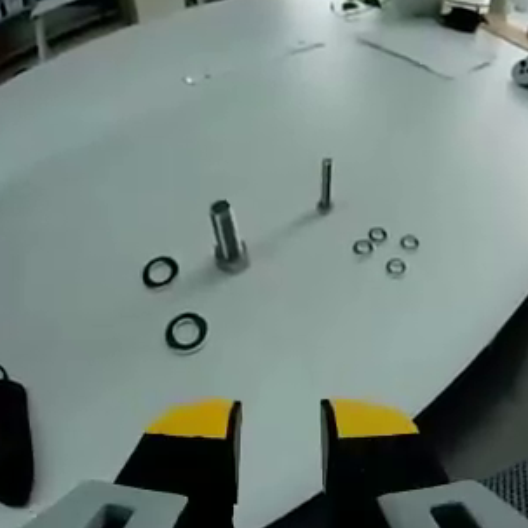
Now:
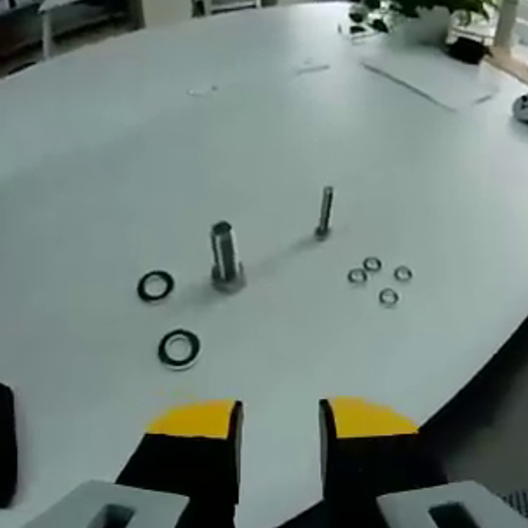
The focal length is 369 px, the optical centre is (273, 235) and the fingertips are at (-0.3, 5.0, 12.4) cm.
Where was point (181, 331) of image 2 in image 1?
[188, 315]
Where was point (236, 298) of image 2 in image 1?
[240, 278]
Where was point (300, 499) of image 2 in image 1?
[304, 487]
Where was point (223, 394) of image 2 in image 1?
[224, 390]
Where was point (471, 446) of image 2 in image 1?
[489, 415]
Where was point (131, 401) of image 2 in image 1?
[140, 386]
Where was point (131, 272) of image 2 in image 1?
[135, 261]
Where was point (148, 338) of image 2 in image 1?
[156, 325]
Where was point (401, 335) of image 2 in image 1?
[408, 307]
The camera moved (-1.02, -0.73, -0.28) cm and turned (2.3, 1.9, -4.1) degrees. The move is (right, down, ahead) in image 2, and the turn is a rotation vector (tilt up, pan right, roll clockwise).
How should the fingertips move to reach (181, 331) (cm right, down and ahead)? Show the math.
In image 1: (188, 315)
Lens distortion: small
Corrected for the turn = (188, 315) rotated by (-2.3, -1.9, 4.1) degrees = (168, 325)
Parallax in x = 168 - 181 = -13 px
Pixels from centre = 168 - 273 = -105 px
Depth = (focal length * move right - pixels from centre * move ahead) / parallax = (369 * (-1.02) - (-105) * (-0.28)) / (-13) = (-376.38 - 29.4) / (-13) = -405.78 / (-13) = 31.2 cm
Right of the camera: about -8.2 cm
Down from the camera: about 8.5 cm
Offset = (right, down, depth) - fingertips = (-8.2, 8.5, 31.2) - (-0.3, 5.0, 12.4) = (-7.9, 3.5, 18.8) cm
Between the fingers? no
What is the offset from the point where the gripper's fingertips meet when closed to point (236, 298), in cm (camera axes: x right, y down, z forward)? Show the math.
In image 1: (240, 278)
Lens distortion: small
Corrected for the turn = (240, 278) rotated by (-2.3, -1.9, 4.1) degrees = (224, 290)
Parallax in x = 224 - 236 = -12 px
Pixels from centre = 224 - 273 = -49 px
Depth = (focal length * move right - pixels from centre * move ahead) / parallax = (369 * (-1.02) - (-49) * (-0.28)) / (-12) = (-376.38 - 13.72) / (-12) = -390.1 / (-12) = 32.5 cm
Right of the camera: about -3.3 cm
Down from the camera: about 5.7 cm
Offset = (right, down, depth) - fingertips = (-3.3, 5.7, 32.5) - (-0.3, 5.0, 12.4) = (-3.0, 0.7, 20.1) cm
Between the fingers? no
